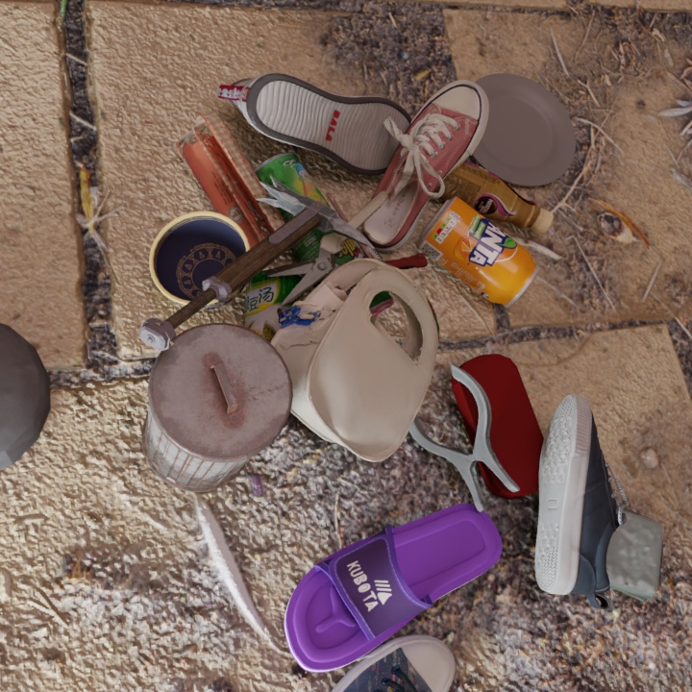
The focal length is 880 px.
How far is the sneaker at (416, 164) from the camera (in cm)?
107.3
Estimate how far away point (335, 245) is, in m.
0.999
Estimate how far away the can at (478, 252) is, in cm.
110.5
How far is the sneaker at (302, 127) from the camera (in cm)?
109.9
